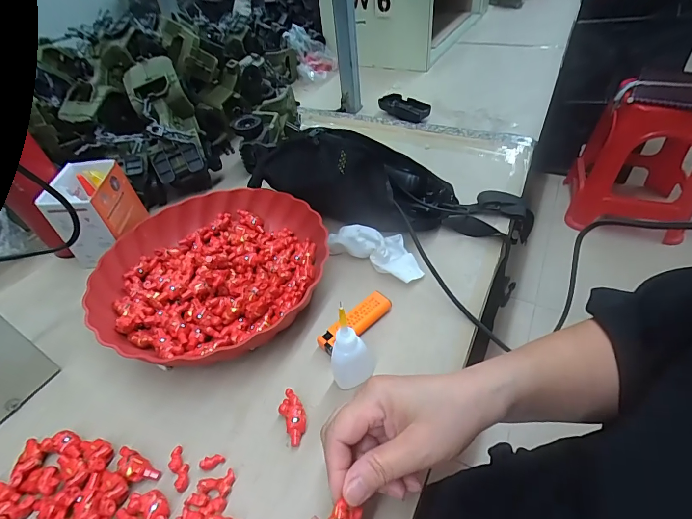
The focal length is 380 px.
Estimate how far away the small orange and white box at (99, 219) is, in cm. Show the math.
Edges: (62, 168), (118, 238)
Physical span: about 11.1 cm
Apparent span = sqrt((118 - 62)^2 + (238 - 168)^2) = 90 px
Distance from the camera = focal length * physical span / apparent span = 380 * 11.1 / 90 = 46.9 cm
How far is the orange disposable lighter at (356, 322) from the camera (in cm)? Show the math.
Edges: (322, 349), (387, 298)
Physical span: about 8.1 cm
Apparent span = sqrt((387 - 322)^2 + (349 - 298)^2) = 83 px
Distance from the camera = focal length * physical span / apparent span = 380 * 8.1 / 83 = 37.1 cm
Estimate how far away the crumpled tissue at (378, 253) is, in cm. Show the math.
Edges: (329, 236), (424, 274)
Physical span: about 11.8 cm
Apparent span = sqrt((424 - 329)^2 + (274 - 236)^2) = 102 px
Distance from the camera = focal length * physical span / apparent span = 380 * 11.8 / 102 = 44.0 cm
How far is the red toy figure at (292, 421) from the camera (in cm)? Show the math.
Edges: (287, 388), (296, 447)
Physical span: about 4.9 cm
Apparent span = sqrt((296 - 287)^2 + (447 - 388)^2) = 60 px
Distance from the camera = focal length * physical span / apparent span = 380 * 4.9 / 60 = 31.0 cm
